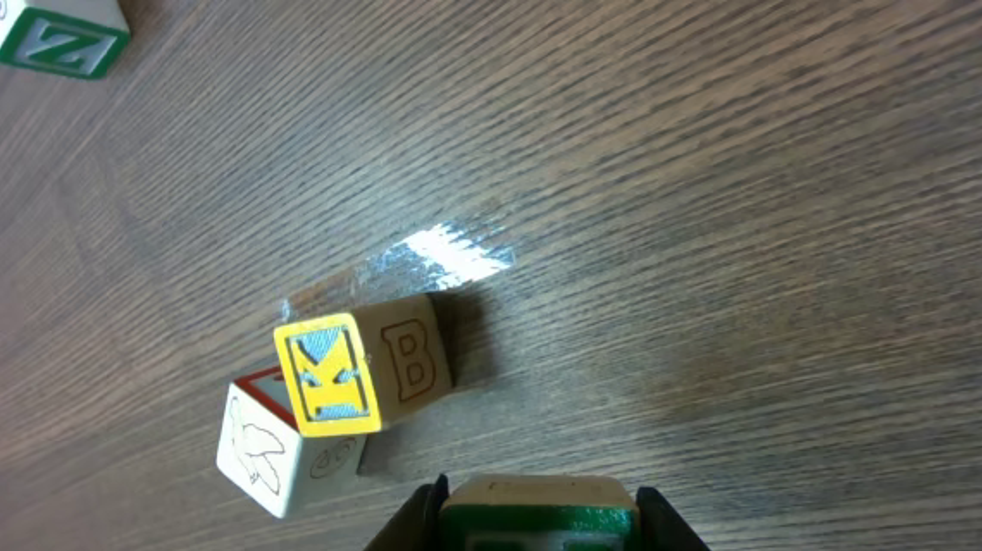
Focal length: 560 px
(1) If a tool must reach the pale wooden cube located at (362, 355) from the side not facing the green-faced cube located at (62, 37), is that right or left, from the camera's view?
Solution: Right.
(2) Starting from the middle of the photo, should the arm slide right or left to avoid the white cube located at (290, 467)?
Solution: Right.
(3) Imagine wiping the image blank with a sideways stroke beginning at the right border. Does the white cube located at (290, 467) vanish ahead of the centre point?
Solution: No.
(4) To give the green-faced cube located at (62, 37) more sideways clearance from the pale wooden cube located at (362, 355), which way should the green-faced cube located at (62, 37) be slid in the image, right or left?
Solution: Left.
